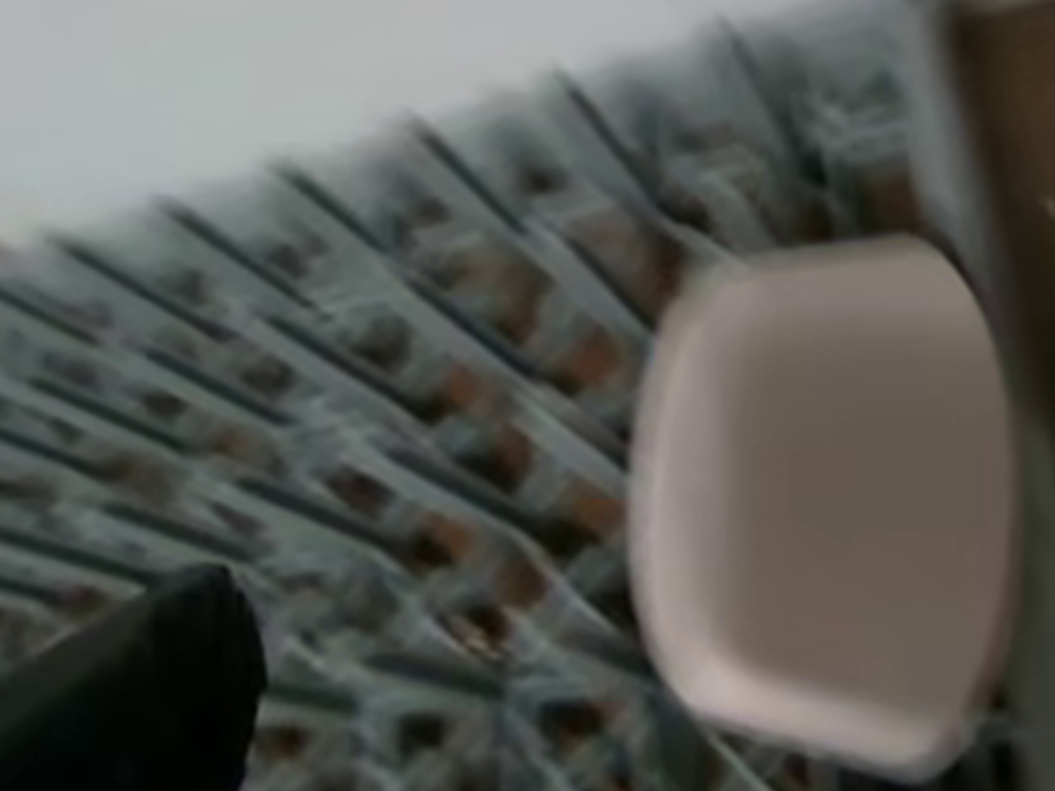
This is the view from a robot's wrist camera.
The real width of the cup is roughly 7.5 centimeters.
From where the picture was taken, the cup is about 19.6 centimeters away.
